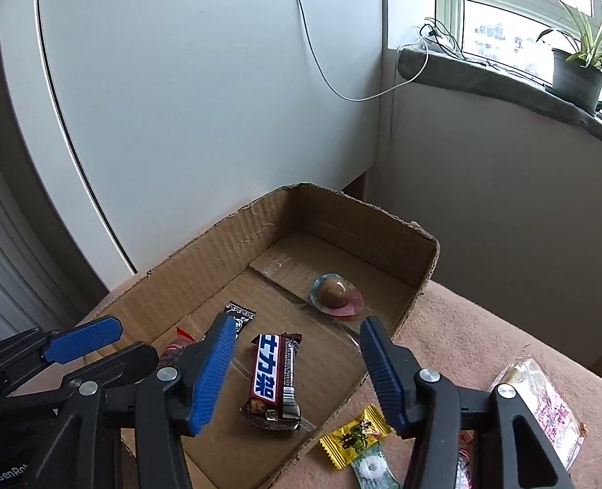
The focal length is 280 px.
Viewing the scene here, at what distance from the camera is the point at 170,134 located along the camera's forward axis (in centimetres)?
26.5

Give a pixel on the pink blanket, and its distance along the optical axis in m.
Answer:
(497, 335), 0.208 m

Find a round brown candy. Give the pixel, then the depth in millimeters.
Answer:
(335,295), 232 millimeters

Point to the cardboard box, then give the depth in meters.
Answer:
(221,253), 0.254 meters

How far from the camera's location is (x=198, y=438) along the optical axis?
0.514 ft

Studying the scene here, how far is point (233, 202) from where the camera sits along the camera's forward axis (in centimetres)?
38.8

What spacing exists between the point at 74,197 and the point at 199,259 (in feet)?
0.468

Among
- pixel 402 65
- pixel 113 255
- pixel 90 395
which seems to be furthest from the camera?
pixel 402 65

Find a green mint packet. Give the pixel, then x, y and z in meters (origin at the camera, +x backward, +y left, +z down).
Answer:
[373, 471], at (-0.137, -0.050, 0.152)

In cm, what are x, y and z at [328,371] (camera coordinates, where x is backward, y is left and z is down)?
(-19.9, -2.2, 9.8)

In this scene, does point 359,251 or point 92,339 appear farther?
point 359,251

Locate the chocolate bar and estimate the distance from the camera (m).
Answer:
(273, 382), 0.173 m

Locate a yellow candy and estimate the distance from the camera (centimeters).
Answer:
(355, 437), 15.6 centimeters

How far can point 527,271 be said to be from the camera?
53.6cm

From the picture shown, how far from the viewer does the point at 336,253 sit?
0.292 m

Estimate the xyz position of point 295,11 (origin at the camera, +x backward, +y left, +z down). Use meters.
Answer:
(-0.298, 0.006, -0.335)

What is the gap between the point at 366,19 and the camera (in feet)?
1.368

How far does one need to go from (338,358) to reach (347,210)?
5.48 inches

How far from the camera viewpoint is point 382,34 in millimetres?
482

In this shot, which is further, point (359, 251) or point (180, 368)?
point (359, 251)

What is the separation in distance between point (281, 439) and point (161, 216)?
0.267 meters

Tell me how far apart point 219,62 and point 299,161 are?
0.233 metres

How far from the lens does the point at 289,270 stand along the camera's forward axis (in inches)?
10.85
